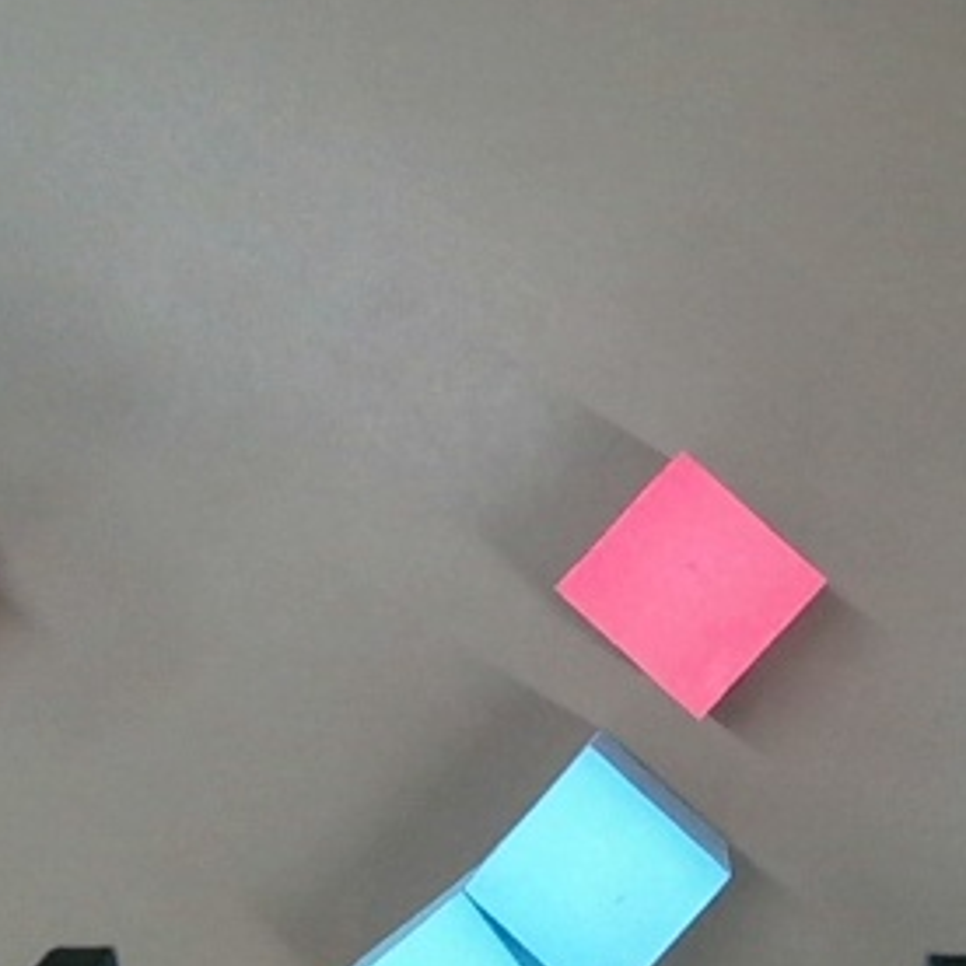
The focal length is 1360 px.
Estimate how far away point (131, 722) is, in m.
0.491
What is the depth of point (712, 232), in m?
0.487
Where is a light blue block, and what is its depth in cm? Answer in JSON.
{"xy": [600, 880], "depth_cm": 42.2}
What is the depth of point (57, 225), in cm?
49.9
